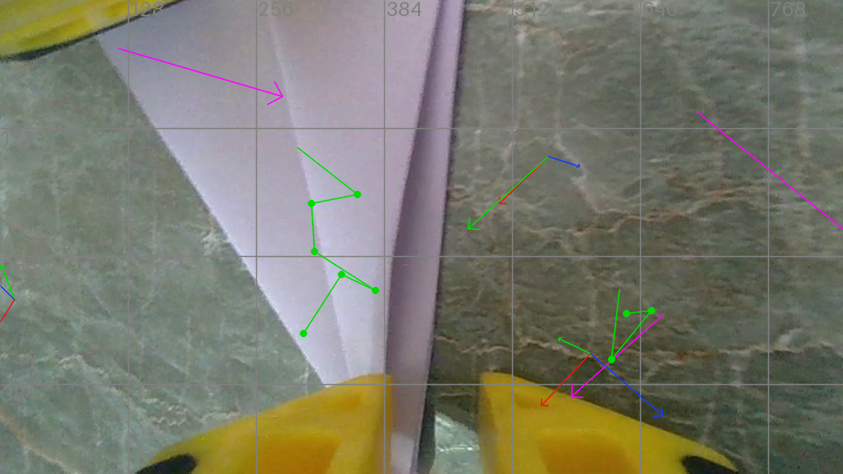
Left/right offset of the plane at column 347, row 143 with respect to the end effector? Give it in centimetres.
left 1.6cm
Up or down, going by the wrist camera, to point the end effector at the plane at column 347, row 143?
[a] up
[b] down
a
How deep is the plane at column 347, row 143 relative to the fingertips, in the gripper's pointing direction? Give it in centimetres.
2.1cm
